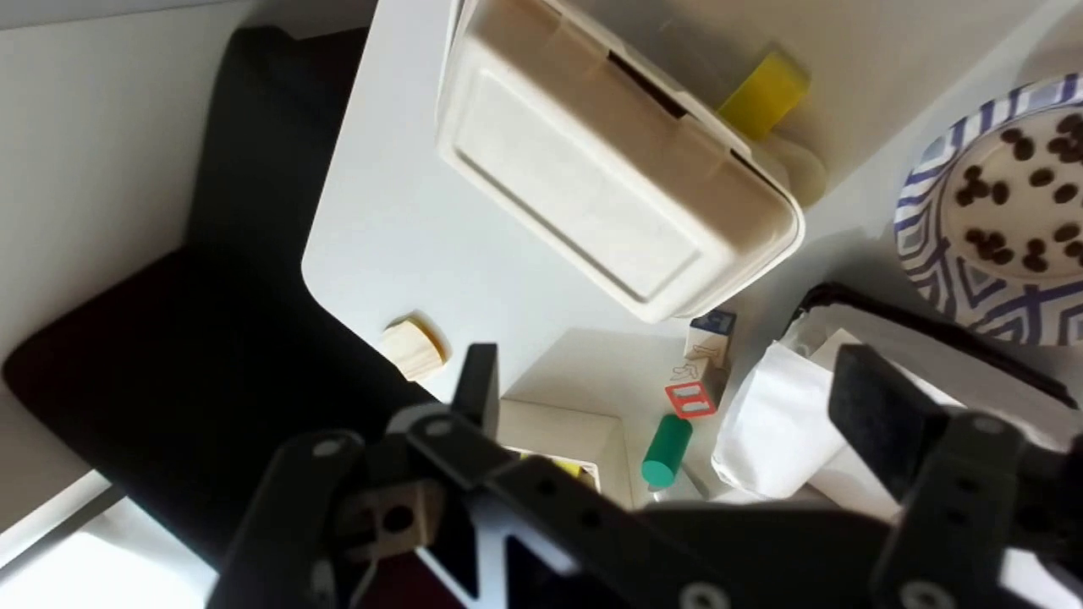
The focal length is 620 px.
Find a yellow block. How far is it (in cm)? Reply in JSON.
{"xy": [772, 90], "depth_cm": 35.9}
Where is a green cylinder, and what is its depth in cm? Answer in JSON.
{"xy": [667, 449], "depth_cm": 48.6}
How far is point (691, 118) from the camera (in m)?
0.333
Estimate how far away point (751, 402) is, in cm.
38.4
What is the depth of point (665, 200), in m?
0.335
